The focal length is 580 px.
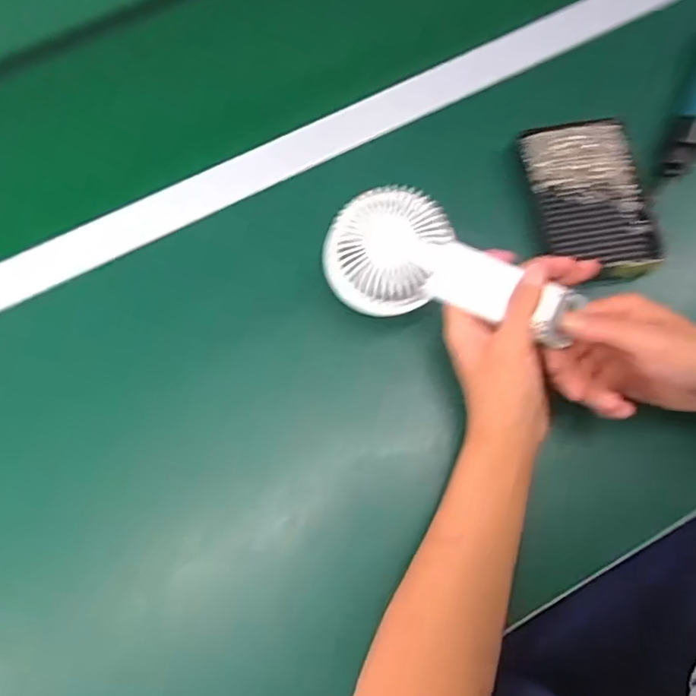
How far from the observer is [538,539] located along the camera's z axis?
43.9 cm

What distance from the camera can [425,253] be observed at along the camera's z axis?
399mm

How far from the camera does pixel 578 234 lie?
497 mm

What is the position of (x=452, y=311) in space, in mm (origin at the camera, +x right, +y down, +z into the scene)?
(74, -26, 415)

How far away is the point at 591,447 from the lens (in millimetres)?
450

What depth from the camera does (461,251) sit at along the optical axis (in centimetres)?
41.0

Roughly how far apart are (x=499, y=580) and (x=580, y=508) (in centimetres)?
10.8

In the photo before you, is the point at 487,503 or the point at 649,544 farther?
the point at 649,544

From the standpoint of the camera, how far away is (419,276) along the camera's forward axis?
40.0 centimetres

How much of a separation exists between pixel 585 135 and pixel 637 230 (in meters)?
0.092

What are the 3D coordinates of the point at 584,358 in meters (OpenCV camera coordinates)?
(0.176, 0.008, 0.433)

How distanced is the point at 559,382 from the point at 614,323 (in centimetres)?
5.3

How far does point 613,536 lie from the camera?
433mm

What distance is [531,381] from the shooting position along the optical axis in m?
0.378

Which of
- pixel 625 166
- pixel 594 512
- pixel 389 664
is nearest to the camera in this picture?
pixel 389 664

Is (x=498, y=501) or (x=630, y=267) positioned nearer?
(x=498, y=501)

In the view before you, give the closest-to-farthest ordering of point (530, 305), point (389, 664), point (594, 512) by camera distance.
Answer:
point (389, 664) → point (530, 305) → point (594, 512)

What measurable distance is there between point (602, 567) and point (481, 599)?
0.382 feet

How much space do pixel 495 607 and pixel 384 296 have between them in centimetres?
21.9

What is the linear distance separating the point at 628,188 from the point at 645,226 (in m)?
0.036

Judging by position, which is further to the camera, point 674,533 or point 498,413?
point 674,533

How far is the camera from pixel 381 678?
34.7 cm

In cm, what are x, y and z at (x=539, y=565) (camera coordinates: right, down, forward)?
(14.2, 16.1, 43.1)
